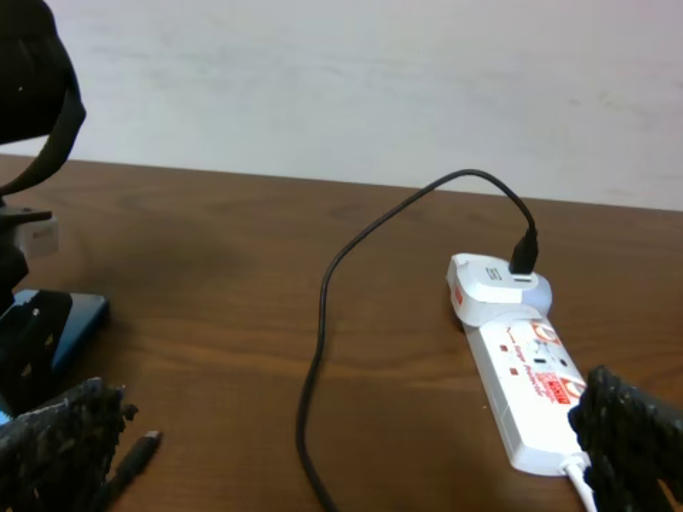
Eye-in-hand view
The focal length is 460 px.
Prompt: Tell me the along-axis distance from the gripper's tips to the white adapter located at [500, 299]. Tell me briefly.
Response: 0.227 metres.

Prompt: Is the white adapter located at [500, 299] right of the gripper or left of it? Answer in a sentence.
Response: I'd say right.

